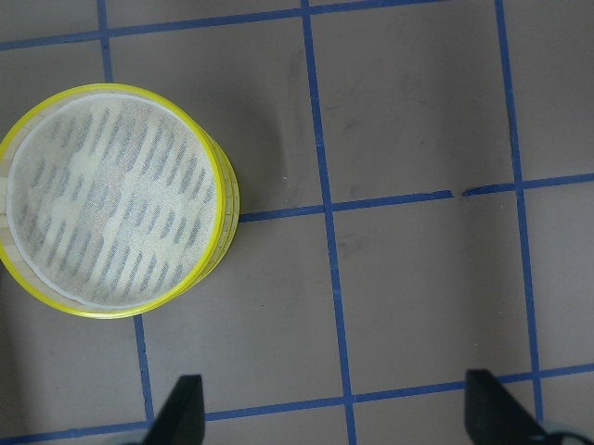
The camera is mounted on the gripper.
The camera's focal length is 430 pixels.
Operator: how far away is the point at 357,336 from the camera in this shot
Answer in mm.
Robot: 526 mm
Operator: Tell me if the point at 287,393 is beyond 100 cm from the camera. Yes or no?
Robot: No
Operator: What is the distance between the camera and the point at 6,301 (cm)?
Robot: 51.3 cm
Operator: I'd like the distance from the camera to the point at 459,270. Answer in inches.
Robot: 20.7 in
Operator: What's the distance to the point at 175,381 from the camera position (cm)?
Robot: 52.2 cm
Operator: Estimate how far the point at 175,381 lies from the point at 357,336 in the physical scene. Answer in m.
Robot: 0.229 m
